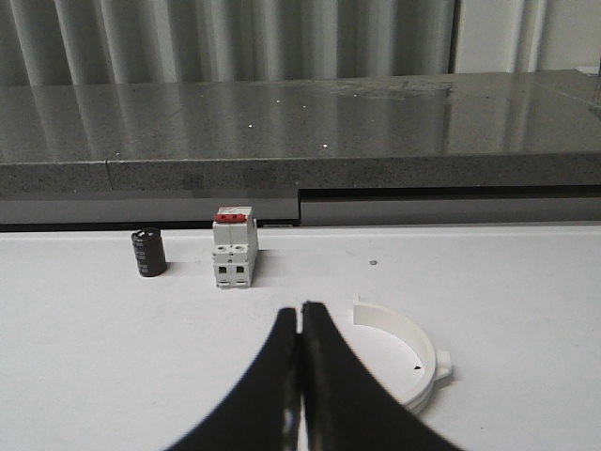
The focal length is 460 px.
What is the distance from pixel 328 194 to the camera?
60.9cm

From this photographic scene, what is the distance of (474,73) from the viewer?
1104 millimetres

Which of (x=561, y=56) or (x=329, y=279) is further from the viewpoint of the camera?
(x=561, y=56)

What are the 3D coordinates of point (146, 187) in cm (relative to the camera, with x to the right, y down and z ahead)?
(-18.3, -3.3, 56.5)

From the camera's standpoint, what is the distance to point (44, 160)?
57.0 centimetres

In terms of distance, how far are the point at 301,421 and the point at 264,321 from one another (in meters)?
0.344

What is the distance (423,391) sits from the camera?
0.324m

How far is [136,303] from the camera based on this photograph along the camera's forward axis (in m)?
0.460

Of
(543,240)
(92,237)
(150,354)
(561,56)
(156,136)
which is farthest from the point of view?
(561,56)

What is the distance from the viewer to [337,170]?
555 mm

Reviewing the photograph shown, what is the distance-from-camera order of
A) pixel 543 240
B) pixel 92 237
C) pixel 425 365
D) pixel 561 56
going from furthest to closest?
pixel 561 56, pixel 92 237, pixel 543 240, pixel 425 365

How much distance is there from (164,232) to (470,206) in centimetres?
39.4

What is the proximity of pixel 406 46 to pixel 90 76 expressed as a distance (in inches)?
29.64

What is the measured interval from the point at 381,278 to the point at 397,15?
0.749 meters

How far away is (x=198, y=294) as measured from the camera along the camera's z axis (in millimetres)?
469

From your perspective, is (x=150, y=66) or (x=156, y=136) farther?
(x=150, y=66)

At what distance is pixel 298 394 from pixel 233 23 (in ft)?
3.581

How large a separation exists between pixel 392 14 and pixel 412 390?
89.1cm

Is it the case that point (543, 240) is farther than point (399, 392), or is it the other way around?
point (543, 240)

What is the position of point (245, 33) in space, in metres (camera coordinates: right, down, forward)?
(-0.121, -0.422, 1.082)

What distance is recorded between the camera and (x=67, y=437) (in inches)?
12.58

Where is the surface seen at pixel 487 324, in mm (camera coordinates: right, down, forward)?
(168, 97, 412)

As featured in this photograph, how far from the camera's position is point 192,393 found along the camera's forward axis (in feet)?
1.152
